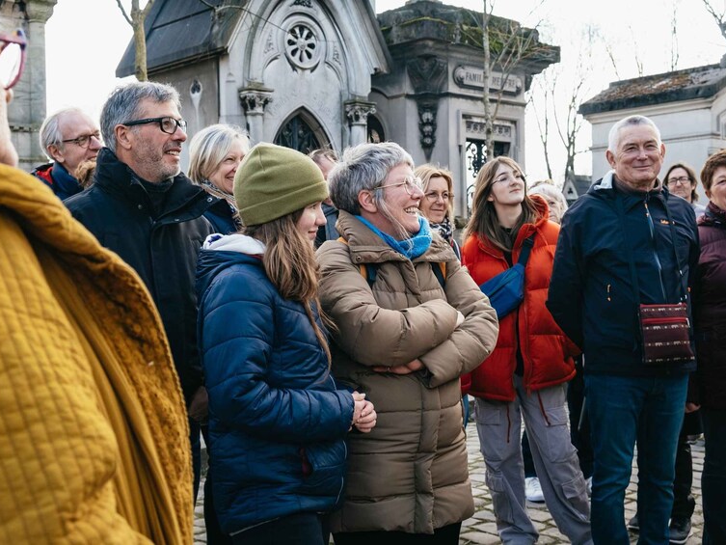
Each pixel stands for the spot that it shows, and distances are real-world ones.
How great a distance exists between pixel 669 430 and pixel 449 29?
11.6 m

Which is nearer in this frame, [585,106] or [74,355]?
[74,355]

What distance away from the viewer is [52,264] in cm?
134

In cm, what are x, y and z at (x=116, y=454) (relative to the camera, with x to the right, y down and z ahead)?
(-33, 24, 118)

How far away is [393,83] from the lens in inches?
593

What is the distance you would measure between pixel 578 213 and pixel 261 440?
2330 millimetres

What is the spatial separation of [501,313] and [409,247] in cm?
146

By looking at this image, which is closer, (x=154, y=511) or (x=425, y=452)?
(x=154, y=511)

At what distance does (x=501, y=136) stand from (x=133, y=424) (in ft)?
50.5

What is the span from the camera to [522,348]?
4.90 m

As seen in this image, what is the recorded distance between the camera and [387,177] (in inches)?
145

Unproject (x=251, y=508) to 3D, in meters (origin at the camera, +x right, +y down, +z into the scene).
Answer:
(-0.35, 0.74, 2.81)

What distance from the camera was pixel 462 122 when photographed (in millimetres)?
15135

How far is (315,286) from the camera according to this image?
3.09 metres

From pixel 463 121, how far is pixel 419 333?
12257mm

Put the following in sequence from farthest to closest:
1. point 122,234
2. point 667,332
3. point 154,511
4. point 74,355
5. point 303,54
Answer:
point 303,54
point 667,332
point 122,234
point 154,511
point 74,355

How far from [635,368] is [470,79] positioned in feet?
38.5

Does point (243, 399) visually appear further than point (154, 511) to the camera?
Yes

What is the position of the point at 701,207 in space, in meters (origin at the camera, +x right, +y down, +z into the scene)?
(2.63, -0.50, 6.95)

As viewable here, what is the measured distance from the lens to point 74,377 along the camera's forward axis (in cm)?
117

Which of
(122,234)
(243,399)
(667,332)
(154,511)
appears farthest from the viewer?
(667,332)

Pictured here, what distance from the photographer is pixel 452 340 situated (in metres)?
3.51

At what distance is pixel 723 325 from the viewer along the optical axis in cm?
469
